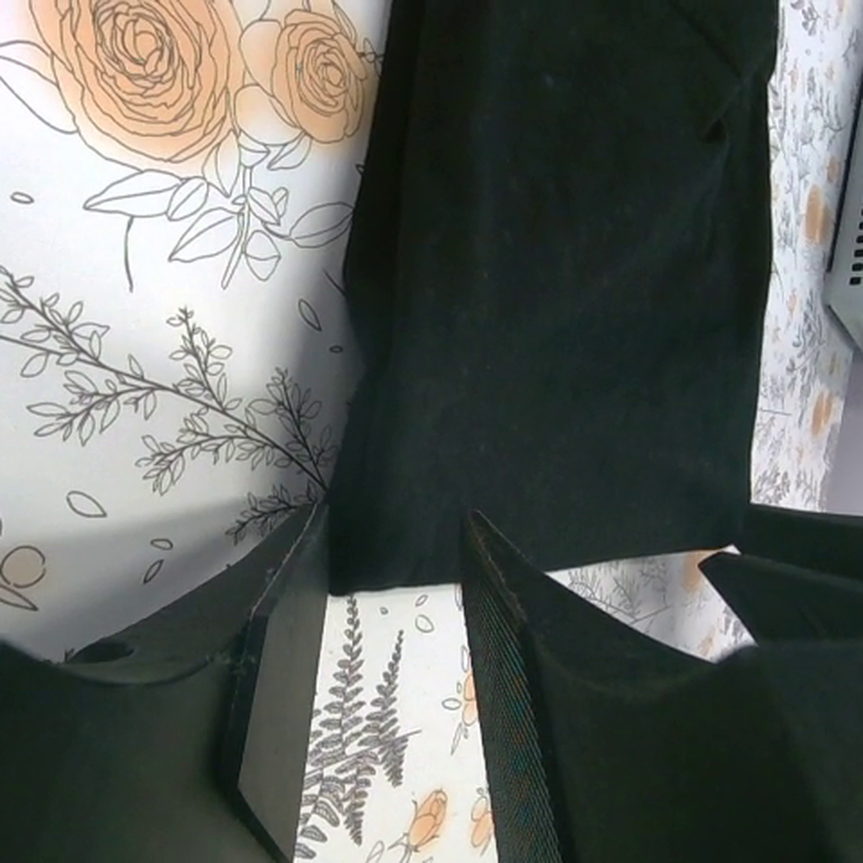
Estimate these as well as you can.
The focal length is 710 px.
1. would 1.6 inches of forward travel leave the gripper short of the black cloth near (560, 250)
Yes.
2. gripper has to go right for the black cloth near (560, 250)?
Yes.
